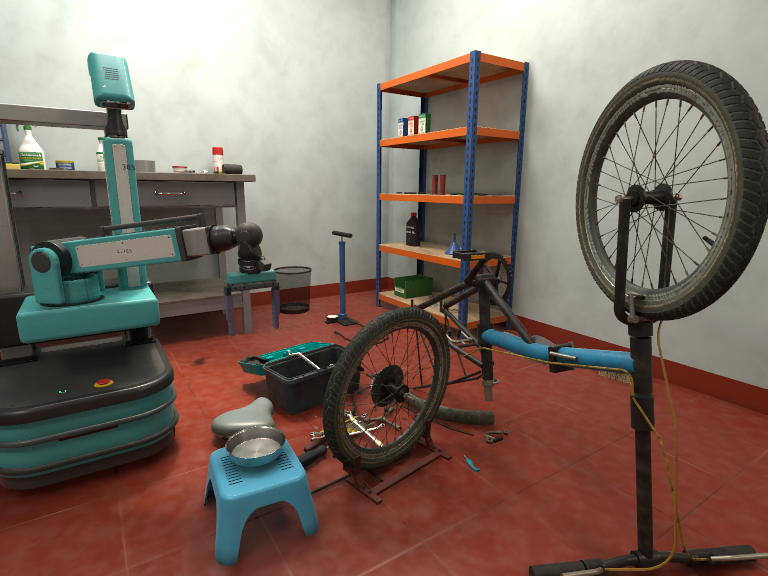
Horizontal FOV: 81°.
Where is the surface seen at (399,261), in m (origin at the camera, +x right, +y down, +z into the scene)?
(0.126, -0.215, 3.653)

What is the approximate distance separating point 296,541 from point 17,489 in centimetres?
78.5

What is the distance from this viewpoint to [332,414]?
116.0 centimetres

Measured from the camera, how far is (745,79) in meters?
1.660

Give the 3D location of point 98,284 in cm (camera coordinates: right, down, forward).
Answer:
(-87.4, -1.1, 137.8)

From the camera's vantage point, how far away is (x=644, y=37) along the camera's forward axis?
1.931 m

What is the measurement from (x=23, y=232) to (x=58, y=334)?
161.9 cm

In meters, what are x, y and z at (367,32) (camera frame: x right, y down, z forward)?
(-0.122, -1.882, 3.316)

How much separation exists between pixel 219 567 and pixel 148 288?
3.001 ft

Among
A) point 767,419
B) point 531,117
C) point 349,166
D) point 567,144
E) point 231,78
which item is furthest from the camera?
point 349,166

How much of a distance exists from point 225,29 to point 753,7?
2.664m

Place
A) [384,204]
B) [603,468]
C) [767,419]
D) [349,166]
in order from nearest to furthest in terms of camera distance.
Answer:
[603,468] → [767,419] → [349,166] → [384,204]

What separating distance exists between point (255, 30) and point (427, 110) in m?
1.231

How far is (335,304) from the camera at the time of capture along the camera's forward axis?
3.297 m

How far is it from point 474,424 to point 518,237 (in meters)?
1.347

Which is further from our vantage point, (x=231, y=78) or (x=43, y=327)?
(x=231, y=78)

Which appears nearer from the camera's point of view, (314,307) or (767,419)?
(767,419)

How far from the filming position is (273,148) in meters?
3.095

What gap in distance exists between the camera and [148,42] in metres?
2.591

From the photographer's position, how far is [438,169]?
3132mm

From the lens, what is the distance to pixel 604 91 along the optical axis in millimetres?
2101

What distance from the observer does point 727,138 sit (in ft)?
2.361

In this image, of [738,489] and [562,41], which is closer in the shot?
[738,489]
